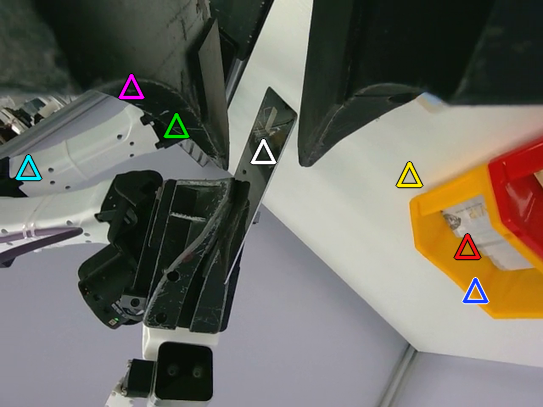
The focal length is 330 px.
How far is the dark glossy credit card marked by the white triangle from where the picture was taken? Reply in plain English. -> The dark glossy credit card marked by the white triangle sits 15 centimetres from the camera.
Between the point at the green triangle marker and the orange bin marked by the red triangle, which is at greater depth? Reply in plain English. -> From the camera's viewpoint, the farther of the point at the green triangle marker and the orange bin marked by the red triangle is the orange bin marked by the red triangle.
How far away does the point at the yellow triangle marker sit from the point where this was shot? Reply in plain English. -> Looking through the camera, the point at the yellow triangle marker is about 45 centimetres away.
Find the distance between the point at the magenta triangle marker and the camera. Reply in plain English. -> Measured from the camera, the point at the magenta triangle marker is 4 centimetres away.
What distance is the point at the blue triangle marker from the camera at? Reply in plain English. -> From the viewpoint of this photo, the point at the blue triangle marker is 42 centimetres away.
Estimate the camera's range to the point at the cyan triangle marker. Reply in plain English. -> From where the picture was taken, the point at the cyan triangle marker is about 44 centimetres away.
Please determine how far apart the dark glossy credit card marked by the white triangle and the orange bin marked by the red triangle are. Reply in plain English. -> Straight-line distance, the dark glossy credit card marked by the white triangle to the orange bin marked by the red triangle: 40 centimetres.
